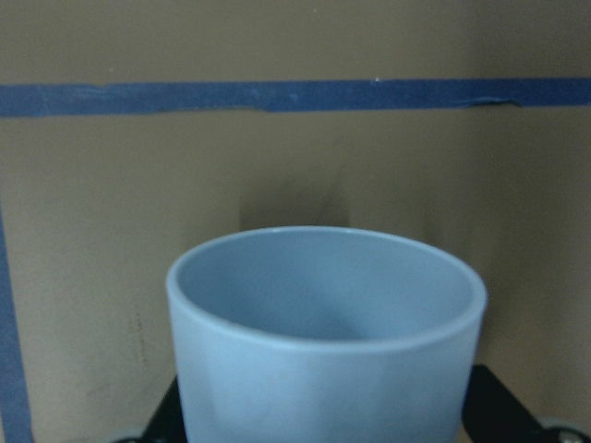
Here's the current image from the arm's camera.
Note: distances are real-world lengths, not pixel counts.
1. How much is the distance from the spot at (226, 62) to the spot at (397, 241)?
8.4 centimetres
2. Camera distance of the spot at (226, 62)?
14.1 centimetres
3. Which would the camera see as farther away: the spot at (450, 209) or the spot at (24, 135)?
the spot at (450, 209)
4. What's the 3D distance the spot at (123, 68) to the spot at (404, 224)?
11.0 centimetres
